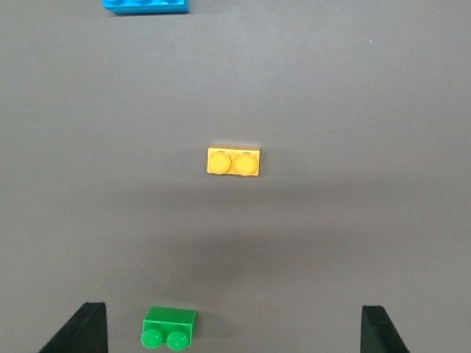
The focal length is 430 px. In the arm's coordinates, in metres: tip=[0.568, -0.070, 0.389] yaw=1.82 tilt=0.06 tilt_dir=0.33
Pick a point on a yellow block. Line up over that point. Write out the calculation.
Yellow block: at (241, 162)
Where the gripper would land: (253, 158)
Gap right in the picture ≈ -0.014 m
Gap up in the picture ≈ -0.004 m
Picture right, in the arm's axes = (cos(yaw), sin(yaw)) = (cos(1.82), sin(1.82)) = (-0.247, 0.969)
Picture up, in the arm's axes = (-sin(yaw), cos(yaw)) = (-0.969, -0.247)
Move = gap right × picture right + gap up × picture up = -0.014 × (-0.247, 0.969) + (-0.004) × (-0.969, -0.247) = (0.007, -0.013) m
Goal = tip + move = (0.568, -0.070) + (0.007, -0.013) = (0.575, -0.083) m
Distance to move = √(0.007² + (-0.013)²) = 0.015 m
Lined up before the move (within 0.02 m)? 0.015 < 0.02, so yes
